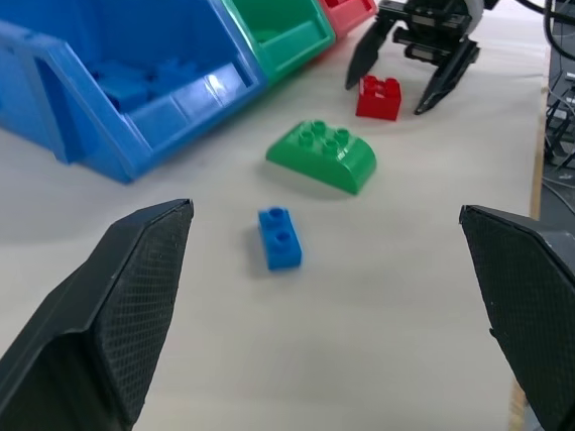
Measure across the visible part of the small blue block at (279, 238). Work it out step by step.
True size: about 1.6 cm
Edges: (263, 242), (296, 234)
Apparent size = sqrt((296 - 263)^2 + (242 - 234)^2) = 34 px
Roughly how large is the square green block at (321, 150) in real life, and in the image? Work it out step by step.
True size: about 6.0 cm
Edges: (284, 135), (373, 171)
Apparent size = sqrt((373 - 284)^2 + (171 - 135)^2) = 96 px
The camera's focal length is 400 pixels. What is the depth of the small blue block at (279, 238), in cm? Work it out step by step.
Depth = focal length * true size / apparent size = 400 * 1.6 / 34 = 18.8 cm
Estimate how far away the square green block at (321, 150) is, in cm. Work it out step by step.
Depth = focal length * true size / apparent size = 400 * 6.0 / 96 = 25.0 cm
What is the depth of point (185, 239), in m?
0.10
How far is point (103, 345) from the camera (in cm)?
5.9
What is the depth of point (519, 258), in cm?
7.7
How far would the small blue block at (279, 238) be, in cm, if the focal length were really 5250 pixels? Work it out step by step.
Depth = focal length * true size / apparent size = 5250 * 1.6 / 34 = 247.1 cm
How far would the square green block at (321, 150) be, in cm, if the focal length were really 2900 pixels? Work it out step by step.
Depth = focal length * true size / apparent size = 2900 * 6.0 / 96 = 181.2 cm
